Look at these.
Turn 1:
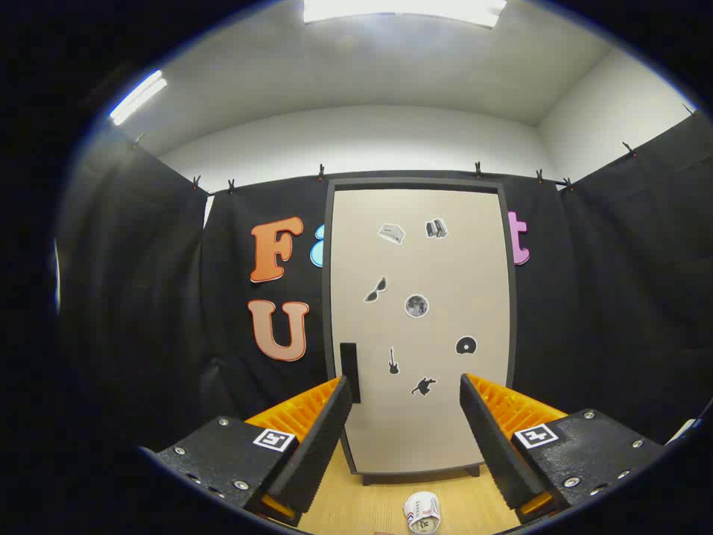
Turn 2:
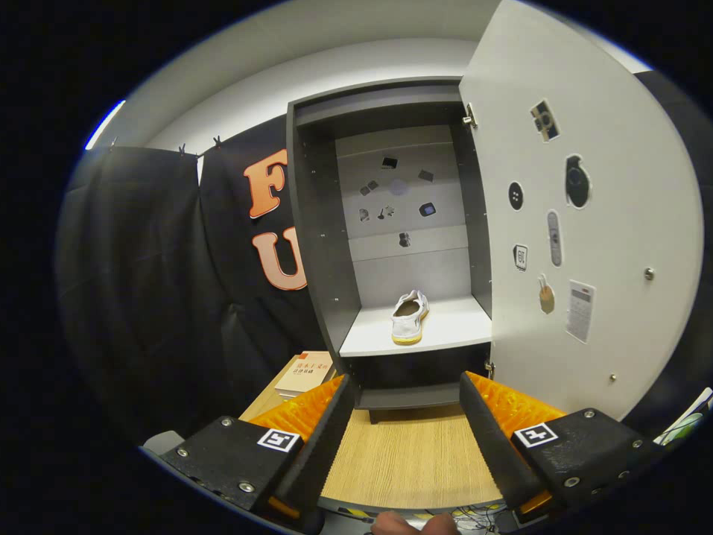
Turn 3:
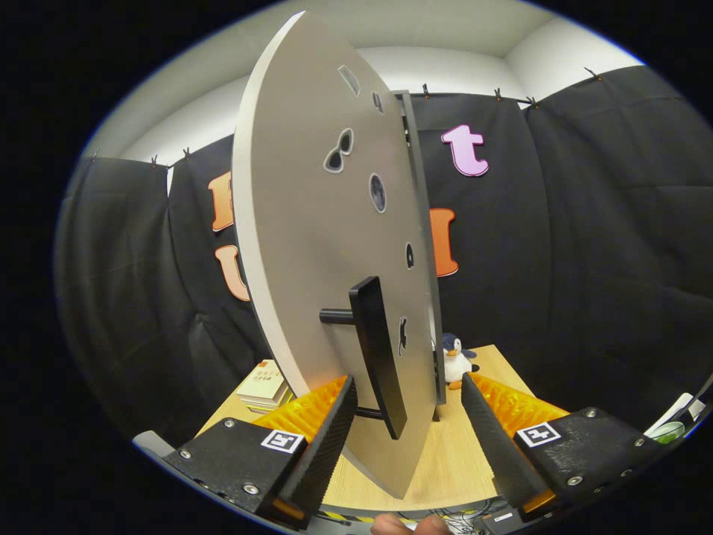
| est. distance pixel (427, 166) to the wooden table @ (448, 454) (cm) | 112.2 |
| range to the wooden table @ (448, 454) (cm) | 39.9 |
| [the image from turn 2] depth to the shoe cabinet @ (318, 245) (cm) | 51.6 |
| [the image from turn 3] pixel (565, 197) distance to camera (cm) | 72.9 |
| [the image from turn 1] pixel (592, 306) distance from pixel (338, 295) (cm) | 116.3 |
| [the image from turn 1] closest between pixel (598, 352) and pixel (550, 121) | pixel (598, 352) |
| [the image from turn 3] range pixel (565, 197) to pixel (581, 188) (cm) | 10.3 |
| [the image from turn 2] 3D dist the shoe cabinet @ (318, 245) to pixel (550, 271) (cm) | 43.0 |
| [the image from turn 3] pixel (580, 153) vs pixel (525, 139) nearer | pixel (580, 153) |
